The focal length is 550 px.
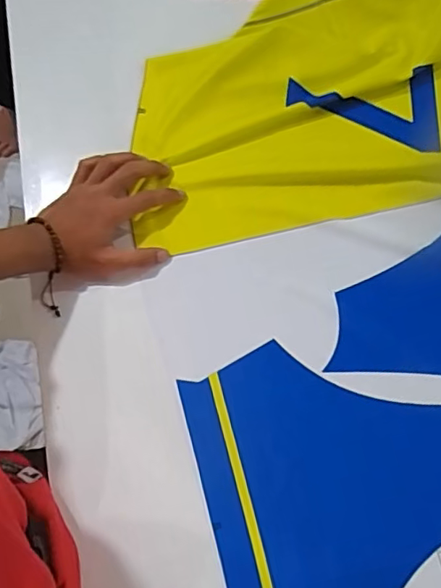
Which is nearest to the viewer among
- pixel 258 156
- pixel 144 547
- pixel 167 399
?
pixel 144 547

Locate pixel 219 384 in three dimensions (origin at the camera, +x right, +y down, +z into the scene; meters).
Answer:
(0.000, 0.097, 0.567)

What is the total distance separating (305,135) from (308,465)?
36.6 centimetres

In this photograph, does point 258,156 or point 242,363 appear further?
point 258,156

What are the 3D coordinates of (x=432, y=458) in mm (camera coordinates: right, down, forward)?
(221, 171, 539)

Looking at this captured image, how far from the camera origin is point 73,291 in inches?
23.81

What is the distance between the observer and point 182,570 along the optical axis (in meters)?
0.51

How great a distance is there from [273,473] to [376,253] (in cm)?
26.3

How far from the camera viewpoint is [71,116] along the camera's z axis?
1065 millimetres

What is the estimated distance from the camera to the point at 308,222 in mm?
608

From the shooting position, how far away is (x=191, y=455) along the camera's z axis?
0.55 meters

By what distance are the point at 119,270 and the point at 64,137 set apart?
0.61 meters

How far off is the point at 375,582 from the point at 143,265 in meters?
0.40

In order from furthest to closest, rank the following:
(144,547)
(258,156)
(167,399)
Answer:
(258,156) > (167,399) > (144,547)

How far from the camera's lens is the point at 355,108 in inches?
24.87

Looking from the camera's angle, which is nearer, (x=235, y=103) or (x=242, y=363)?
(x=242, y=363)

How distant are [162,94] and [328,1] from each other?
22.2 centimetres

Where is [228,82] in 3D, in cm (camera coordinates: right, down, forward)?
(1.2, -23.9, 64.5)

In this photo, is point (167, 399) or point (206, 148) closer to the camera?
point (167, 399)

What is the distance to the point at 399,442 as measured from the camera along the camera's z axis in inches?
21.56

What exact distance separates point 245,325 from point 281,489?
0.18m

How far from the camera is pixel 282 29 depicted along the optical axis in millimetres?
657

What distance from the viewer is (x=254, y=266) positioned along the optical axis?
23.61 inches
